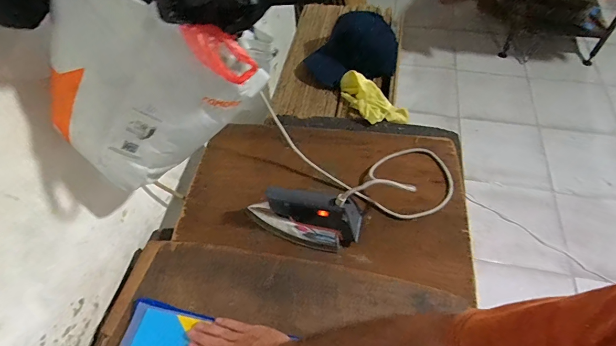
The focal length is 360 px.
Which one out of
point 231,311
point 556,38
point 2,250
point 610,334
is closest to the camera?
point 610,334

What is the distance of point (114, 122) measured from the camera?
0.438 meters

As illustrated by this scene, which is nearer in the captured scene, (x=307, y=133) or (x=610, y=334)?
(x=610, y=334)

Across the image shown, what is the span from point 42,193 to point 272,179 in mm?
412

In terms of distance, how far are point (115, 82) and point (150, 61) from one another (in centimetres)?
6.0

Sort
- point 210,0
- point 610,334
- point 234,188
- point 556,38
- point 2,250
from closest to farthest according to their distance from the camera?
point 610,334 → point 210,0 → point 2,250 → point 234,188 → point 556,38

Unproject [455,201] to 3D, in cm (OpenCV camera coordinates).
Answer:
(29.3, 5.6, 71.5)

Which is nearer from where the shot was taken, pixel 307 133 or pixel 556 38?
pixel 307 133

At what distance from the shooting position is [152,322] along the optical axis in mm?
616

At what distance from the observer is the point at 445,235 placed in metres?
0.681

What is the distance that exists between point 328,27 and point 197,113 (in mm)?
769

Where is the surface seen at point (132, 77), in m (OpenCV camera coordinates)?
(-0.191, -0.104, 0.393)

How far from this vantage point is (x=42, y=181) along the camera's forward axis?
1.612ft

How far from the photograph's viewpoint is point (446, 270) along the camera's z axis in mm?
646

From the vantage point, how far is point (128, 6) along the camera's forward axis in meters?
0.336

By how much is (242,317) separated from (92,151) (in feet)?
1.155

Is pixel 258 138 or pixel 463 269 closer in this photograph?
pixel 463 269

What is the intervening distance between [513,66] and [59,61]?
7.862 feet

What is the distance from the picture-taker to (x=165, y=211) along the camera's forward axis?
815 mm

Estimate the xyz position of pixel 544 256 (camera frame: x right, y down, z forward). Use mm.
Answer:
(973, 341, 1480)

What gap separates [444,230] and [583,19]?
79.90 inches

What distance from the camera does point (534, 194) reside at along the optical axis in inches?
65.09

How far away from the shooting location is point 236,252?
26.22 inches
